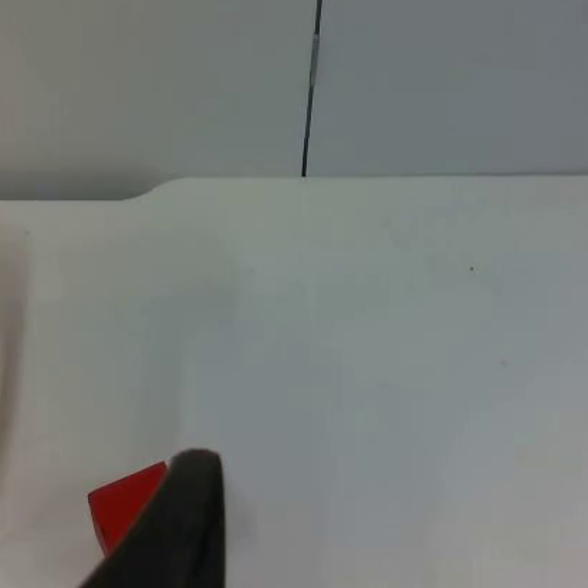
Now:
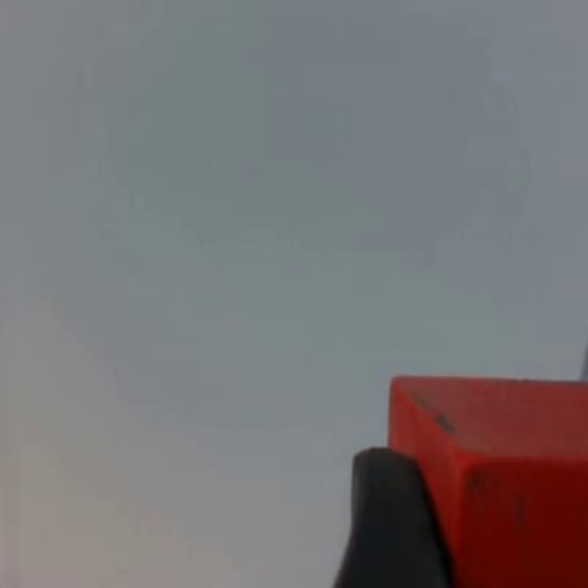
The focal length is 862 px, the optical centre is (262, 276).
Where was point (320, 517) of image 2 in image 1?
[120, 0]
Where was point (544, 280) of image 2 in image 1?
out of view
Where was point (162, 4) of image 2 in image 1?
out of view
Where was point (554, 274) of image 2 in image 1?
out of view
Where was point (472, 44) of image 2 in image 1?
out of view
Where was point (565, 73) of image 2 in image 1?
out of view
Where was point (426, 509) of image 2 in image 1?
on the gripper
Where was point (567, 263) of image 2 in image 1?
out of view
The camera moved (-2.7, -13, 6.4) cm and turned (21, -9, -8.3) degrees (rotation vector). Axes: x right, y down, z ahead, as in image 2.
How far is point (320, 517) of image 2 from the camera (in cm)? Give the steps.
Match in image 1: (120, 0)
Lens distortion: small
With the camera's turn undone = (120, 0) rotated by (-21, 9, 8.3) degrees = (278, 319)
Parallax in y = 319 − 517 = -198 px
Pixels from centre = 319 − 276 = 43 px
Depth = (focal length × move down − pixels from centre × move ahead) / parallax = (862 × (-13) − 43 × 6.4) / (-198) = (-11206 − 275.2) / (-198) = -11481.2 / (-198) = 58.0 cm
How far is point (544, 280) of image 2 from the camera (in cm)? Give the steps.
Match in image 1: out of view, so can't triangulate
Depth ≈ 47.7 cm
